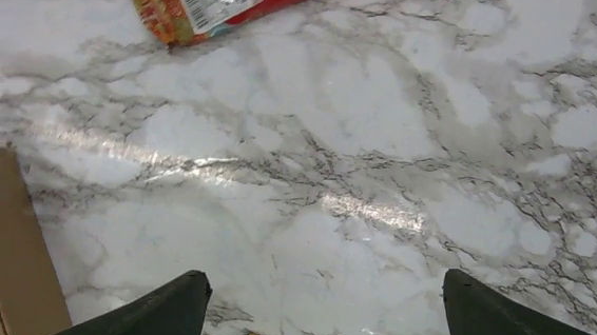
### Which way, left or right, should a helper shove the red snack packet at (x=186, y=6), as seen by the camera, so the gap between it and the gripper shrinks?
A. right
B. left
A. right

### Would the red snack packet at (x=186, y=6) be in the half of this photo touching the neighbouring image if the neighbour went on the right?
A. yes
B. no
B. no

